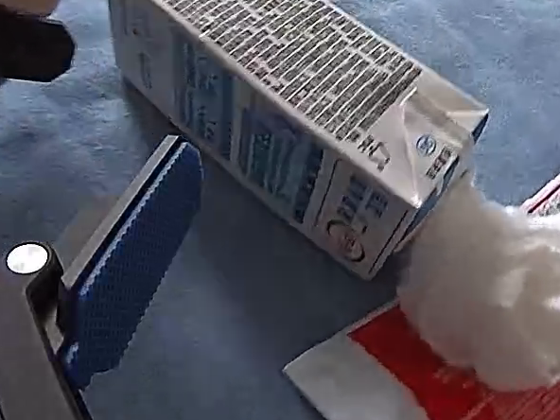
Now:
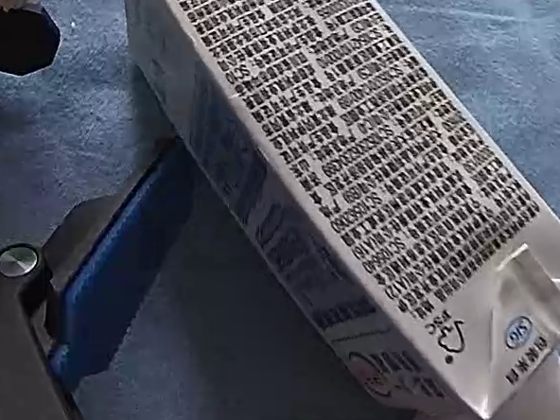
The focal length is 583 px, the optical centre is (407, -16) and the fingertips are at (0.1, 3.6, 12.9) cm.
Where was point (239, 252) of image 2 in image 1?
[229, 184]
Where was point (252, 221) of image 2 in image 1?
[233, 149]
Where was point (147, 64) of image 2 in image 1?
[134, 68]
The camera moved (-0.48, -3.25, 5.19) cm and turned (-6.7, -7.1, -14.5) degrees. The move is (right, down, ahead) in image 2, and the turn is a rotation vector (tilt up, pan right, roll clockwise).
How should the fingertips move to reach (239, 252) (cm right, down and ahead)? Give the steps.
Match in image 1: (229, 184)
Lens distortion: significant, but it mostly cancels in the depth
Without the rotation = (229, 184) rotated by (6.7, 7.1, 14.5) degrees = (276, 67)
Disparity in y = 67 − 252 = -185 px
Pixels from centre = 67 − (-16) = 83 px
Depth = (focal length × move down − pixels from centre × move ahead) / disparity = (583 × (-3.25) − 83 × 5.19) / (-185) = (-1894.75 − 430.77) / (-185) = -2325.52 / (-185) = 12.6 cm
Right of the camera ≈ -4.0 cm
Down from the camera ≈ 6.5 cm
From the fingertips = (right, down, depth) − fingertips = (-4.0, 6.5, 12.6) − (0.1, 3.6, 12.9) = (-4.1, 2.9, -0.3) cm
Between the fingers? no
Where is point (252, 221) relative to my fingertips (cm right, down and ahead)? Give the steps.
Match in image 1: (233, 149)
Lens distortion: significant, but it mostly cancels in the depth
Without the rotation = (233, 149) rotated by (6.7, 7.1, 14.5) degrees = (286, 37)
Disparity in y = 37 − 221 = -184 px
Pixels from centre = 37 − (-16) = 53 px
Depth = (focal length × move down − pixels from centre × move ahead) / disparity = (583 × (-3.25) − 53 × 5.19) / (-184) = (-1894.75 − 275.07) / (-184) = -2169.82 / (-184) = 11.8 cm
Right of the camera ≈ -3.4 cm
Down from the camera ≈ 5.2 cm
From the fingertips = (right, down, depth) − fingertips = (-3.4, 5.2, 11.8) − (0.1, 3.6, 12.9) = (-3.5, 1.6, -1.1) cm
Between the fingers? maybe
